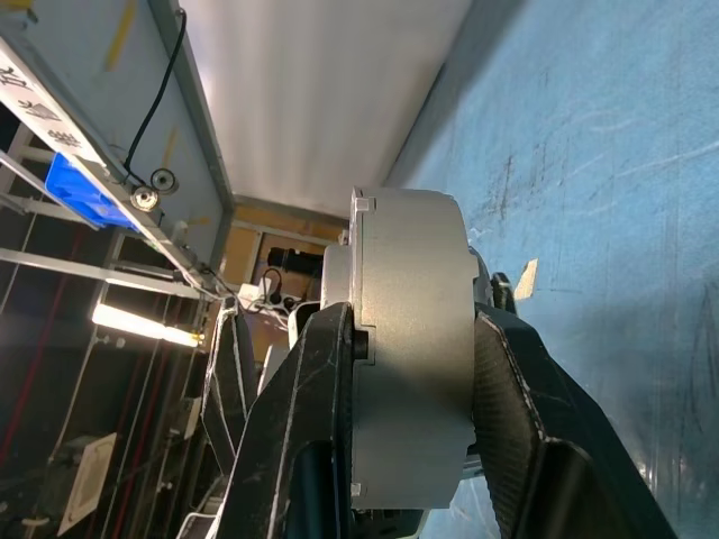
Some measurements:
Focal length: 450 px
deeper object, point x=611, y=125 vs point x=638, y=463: point x=611, y=125
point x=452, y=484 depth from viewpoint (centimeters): 10
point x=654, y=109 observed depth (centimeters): 19
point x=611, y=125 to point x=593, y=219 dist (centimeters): 5
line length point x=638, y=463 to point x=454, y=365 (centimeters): 12
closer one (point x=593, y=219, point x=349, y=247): point x=349, y=247
